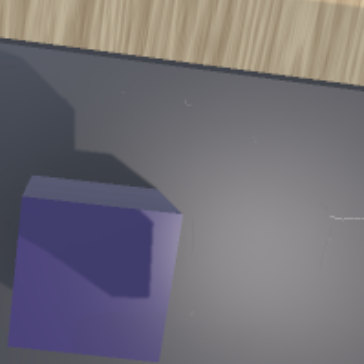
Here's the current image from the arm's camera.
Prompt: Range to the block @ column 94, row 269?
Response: 15.9 cm.

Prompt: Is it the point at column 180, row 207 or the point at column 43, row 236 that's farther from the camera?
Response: The point at column 180, row 207.

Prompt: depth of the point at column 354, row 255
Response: 22.5 cm.

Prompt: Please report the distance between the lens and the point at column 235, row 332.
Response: 22.1 cm.

